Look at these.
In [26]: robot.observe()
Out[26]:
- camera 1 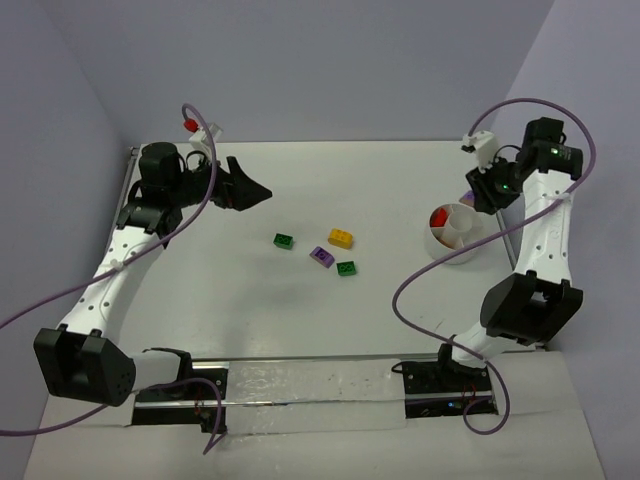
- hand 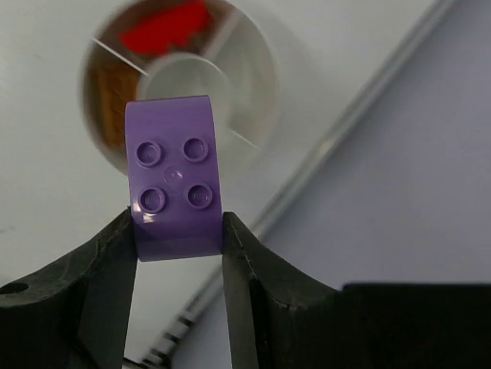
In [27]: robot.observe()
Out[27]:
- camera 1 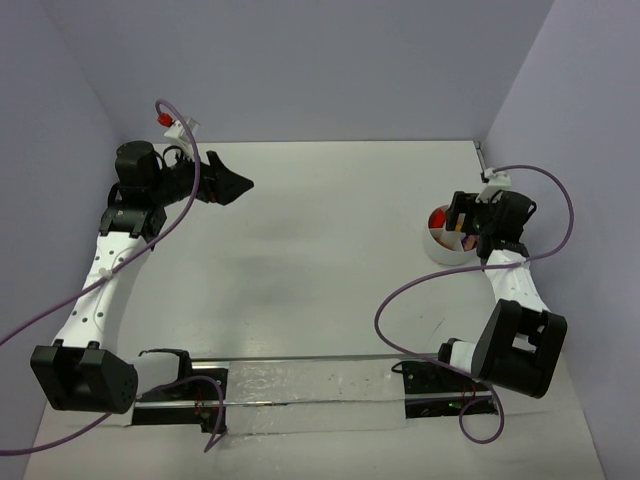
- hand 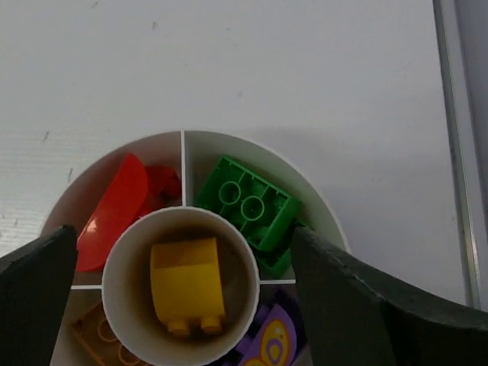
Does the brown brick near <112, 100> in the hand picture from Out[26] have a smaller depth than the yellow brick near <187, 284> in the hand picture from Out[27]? no
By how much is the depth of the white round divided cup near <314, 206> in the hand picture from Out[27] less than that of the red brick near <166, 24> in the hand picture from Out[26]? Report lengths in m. 0.063
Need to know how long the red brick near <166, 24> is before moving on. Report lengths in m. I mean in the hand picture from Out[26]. 0.064
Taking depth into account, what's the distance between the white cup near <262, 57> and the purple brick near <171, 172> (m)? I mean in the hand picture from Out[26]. 0.181
